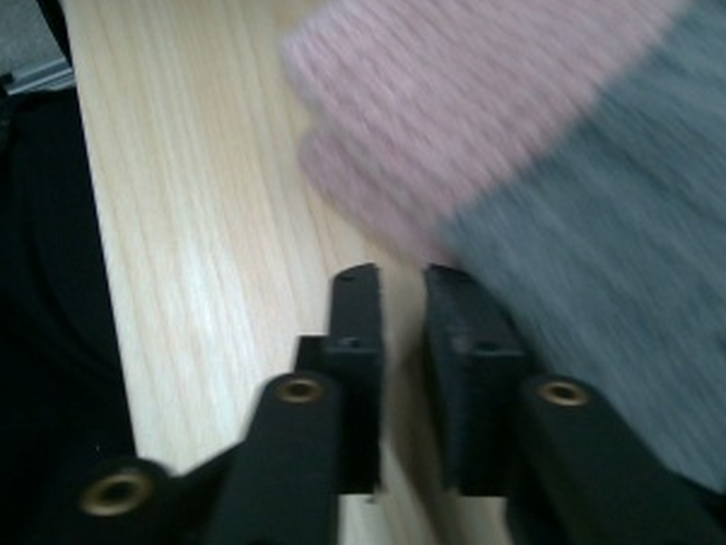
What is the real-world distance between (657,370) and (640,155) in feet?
0.134

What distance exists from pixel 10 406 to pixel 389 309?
18.7 cm

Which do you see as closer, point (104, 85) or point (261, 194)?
point (261, 194)

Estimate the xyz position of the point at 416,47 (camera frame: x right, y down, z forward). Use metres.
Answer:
(0.012, -0.052, 0.121)

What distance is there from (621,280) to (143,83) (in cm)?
14.8

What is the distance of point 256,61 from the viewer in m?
0.159

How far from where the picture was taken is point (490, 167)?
102mm

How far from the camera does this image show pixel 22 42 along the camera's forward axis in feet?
2.973

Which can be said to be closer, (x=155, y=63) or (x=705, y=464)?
(x=705, y=464)

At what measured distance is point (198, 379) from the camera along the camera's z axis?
0.123 meters

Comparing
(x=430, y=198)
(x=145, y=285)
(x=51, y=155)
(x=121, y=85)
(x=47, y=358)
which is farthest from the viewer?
(x=51, y=155)

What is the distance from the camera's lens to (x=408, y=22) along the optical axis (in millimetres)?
125

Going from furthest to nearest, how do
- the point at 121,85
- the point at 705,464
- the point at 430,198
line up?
the point at 121,85
the point at 430,198
the point at 705,464

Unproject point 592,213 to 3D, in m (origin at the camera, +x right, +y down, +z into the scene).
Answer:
(0.042, -0.011, 0.097)

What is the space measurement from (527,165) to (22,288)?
0.737 ft

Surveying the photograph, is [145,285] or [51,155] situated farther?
[51,155]

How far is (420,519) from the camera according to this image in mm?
85

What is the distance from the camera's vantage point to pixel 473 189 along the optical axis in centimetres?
10.0

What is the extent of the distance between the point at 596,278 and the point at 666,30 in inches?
2.63

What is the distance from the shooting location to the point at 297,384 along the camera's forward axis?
2.65 inches

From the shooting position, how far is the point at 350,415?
0.234 feet

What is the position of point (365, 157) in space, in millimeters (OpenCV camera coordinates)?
(0, -24, 108)

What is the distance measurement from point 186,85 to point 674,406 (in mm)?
151
